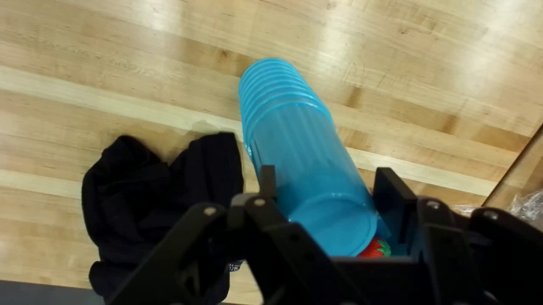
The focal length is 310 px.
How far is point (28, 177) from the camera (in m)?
0.38
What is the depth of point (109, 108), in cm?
35.1
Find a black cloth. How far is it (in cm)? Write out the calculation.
Location: (140, 192)
Endpoints: (89, 235), (225, 133)
Apparent size = √((225 − 89)² + (235 − 133)²) = 170 px
Physical size ≈ 17.5 cm
Depth = focal length × physical size ÷ apparent size = 310 × 17.5 ÷ 170 = 31.9 cm
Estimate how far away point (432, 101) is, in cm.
38.9
